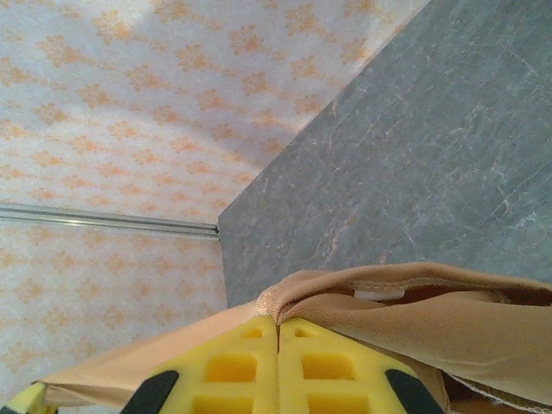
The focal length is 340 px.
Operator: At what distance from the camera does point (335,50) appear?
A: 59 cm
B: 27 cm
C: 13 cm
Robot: A
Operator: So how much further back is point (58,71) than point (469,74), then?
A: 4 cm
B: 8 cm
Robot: B
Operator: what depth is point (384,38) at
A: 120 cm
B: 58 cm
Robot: B
